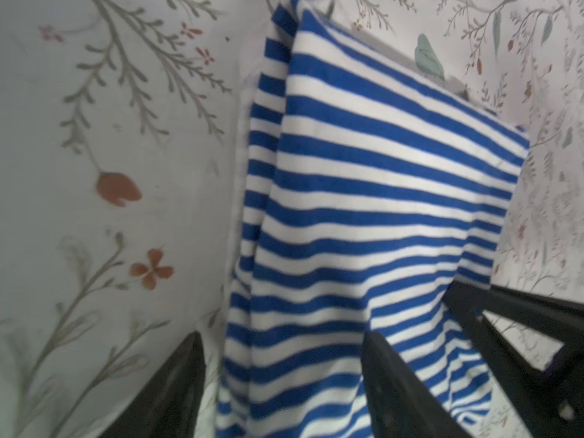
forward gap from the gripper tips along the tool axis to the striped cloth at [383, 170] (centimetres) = 3.6
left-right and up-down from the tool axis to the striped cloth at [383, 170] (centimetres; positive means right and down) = (+3.8, -4.7)
